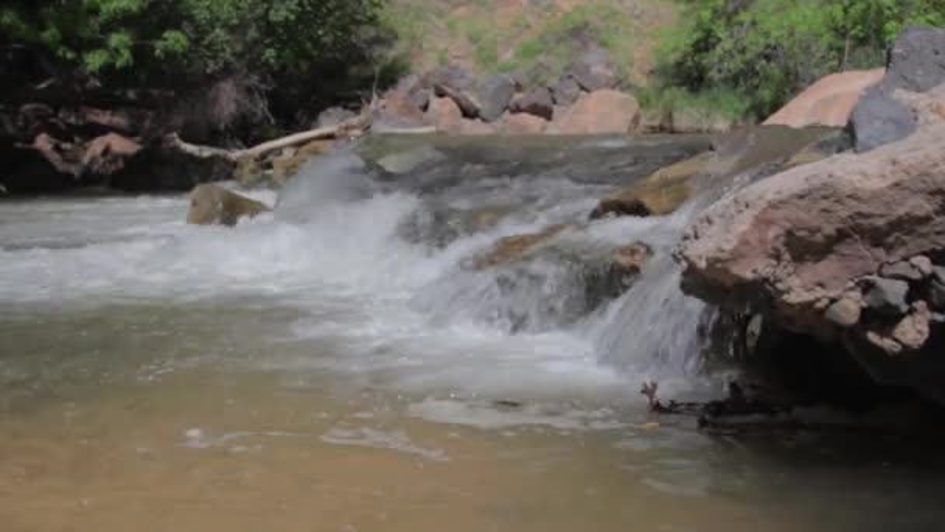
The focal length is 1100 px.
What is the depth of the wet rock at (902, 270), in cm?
339.8
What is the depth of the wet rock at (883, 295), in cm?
339.8
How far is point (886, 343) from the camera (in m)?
3.432
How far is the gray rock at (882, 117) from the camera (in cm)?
435.5
